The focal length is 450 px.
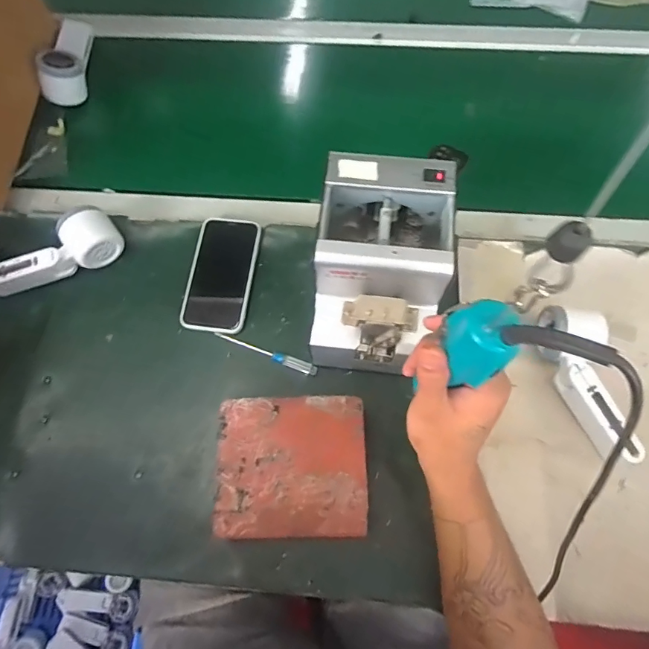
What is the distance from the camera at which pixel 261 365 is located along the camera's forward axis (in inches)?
20.03

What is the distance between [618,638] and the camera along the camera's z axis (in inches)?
36.74

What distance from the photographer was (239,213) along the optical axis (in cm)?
58.4

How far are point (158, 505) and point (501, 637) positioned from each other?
335mm

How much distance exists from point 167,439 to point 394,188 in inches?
13.89

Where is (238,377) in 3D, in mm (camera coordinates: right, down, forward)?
(-97, 60, 507)

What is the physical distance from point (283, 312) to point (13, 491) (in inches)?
13.49

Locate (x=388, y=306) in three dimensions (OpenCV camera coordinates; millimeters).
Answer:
(60, -17, 419)

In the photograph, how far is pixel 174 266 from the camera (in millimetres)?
543

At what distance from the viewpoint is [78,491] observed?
1.527 feet

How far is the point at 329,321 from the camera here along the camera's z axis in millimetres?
456

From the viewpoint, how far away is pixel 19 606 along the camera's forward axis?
1.044m

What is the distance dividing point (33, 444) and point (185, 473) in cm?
17.3

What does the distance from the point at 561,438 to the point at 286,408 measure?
284 millimetres

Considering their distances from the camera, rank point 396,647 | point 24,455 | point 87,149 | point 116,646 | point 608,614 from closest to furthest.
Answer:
point 608,614, point 24,455, point 396,647, point 87,149, point 116,646

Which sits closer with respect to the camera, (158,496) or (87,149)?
(158,496)

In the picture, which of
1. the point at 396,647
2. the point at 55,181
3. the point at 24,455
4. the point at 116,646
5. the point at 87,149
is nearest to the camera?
the point at 24,455

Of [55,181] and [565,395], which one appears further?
[55,181]

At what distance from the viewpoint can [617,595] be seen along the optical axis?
0.426 metres

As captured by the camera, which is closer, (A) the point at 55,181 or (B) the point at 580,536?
(B) the point at 580,536

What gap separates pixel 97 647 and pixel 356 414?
3.268ft

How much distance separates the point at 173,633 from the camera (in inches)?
22.09

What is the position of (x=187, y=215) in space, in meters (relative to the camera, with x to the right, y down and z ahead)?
(-0.185, -0.147, 0.605)
